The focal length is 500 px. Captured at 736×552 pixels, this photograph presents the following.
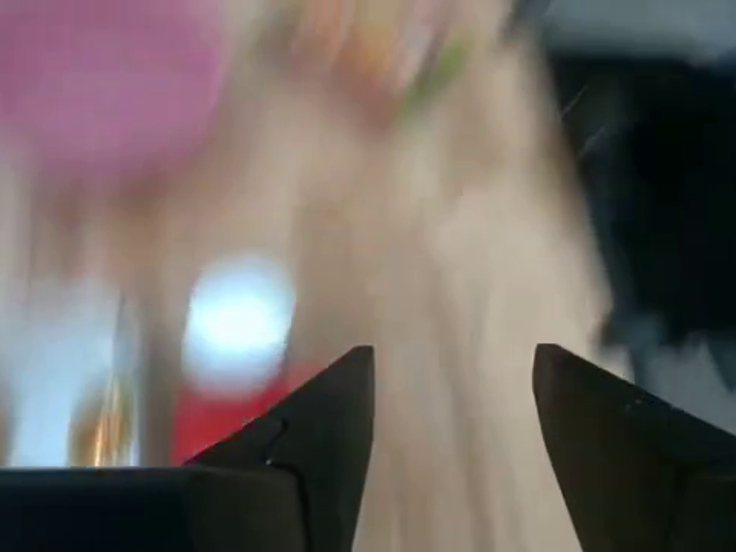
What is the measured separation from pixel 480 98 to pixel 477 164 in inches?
2.61

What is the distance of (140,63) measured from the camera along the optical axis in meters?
0.364

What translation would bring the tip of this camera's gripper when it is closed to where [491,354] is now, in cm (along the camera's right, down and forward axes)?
(6.7, 3.6, 23.7)

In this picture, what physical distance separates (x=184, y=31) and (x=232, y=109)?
0.057 metres

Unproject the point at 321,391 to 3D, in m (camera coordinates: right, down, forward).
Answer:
(-0.007, 0.019, 0.081)

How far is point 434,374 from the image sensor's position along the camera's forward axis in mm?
335

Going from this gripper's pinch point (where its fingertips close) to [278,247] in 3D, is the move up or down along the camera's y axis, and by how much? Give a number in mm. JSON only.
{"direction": "up", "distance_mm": 39}

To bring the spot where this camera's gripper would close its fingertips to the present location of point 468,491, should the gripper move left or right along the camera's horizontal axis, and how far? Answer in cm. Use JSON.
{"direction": "right", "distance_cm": 4.4}

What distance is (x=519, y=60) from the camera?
43.8cm

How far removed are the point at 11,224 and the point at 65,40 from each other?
5.06 inches

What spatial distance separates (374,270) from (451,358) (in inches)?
3.20

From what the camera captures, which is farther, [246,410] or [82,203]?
[82,203]

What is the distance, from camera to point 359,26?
0.363m

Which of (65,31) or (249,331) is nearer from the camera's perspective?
(249,331)

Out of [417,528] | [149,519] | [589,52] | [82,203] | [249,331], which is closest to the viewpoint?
[149,519]

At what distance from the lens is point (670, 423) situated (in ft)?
0.214

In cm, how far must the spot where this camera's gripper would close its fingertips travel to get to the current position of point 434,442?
23.2

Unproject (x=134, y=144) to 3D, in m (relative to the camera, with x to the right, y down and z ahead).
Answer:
(-0.150, -0.085, 0.337)

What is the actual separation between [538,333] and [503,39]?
0.898 ft

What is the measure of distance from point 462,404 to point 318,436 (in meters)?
0.282

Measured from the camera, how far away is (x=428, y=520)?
30.5cm

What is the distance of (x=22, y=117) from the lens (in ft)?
0.998

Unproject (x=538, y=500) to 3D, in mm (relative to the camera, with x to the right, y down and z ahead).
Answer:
(114, 149, 317)

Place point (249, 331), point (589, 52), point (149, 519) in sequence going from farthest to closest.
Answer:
point (589, 52)
point (249, 331)
point (149, 519)

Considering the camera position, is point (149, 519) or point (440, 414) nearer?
point (149, 519)

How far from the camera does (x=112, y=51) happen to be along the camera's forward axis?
0.363 m

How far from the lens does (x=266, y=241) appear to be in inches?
13.76
